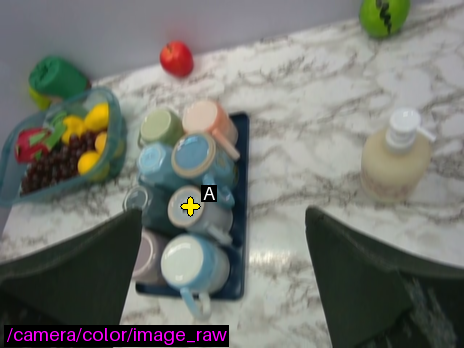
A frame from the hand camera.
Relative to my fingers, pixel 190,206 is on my left.
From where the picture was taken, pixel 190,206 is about 464 mm away.
